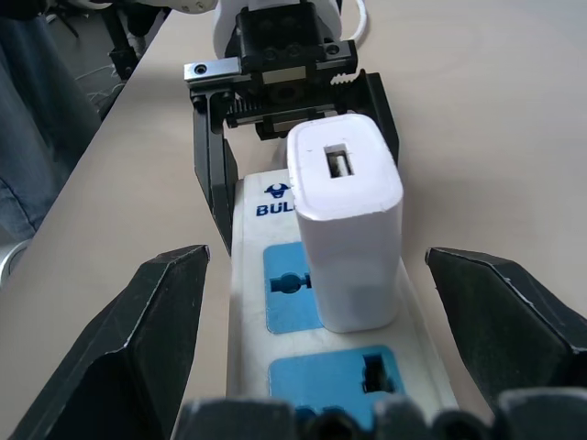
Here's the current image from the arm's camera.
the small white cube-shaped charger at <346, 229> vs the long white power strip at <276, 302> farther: long white power strip
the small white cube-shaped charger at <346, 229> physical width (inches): 0.8
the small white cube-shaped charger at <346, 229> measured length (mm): 56
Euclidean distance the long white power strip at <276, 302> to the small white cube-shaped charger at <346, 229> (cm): 4.2
